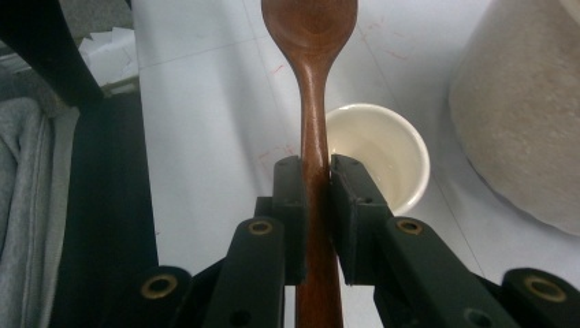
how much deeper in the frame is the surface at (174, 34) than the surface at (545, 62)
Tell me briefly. 152 mm farther.
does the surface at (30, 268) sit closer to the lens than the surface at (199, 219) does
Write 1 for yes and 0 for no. 0
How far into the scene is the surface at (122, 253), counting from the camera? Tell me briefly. It's roughly 262 mm from the lens.
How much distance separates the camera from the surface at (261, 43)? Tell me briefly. About 266 mm.
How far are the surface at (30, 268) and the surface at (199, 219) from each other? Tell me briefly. It comes to 164 mm.
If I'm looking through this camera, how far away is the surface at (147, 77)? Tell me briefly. Its depth is about 257 mm.
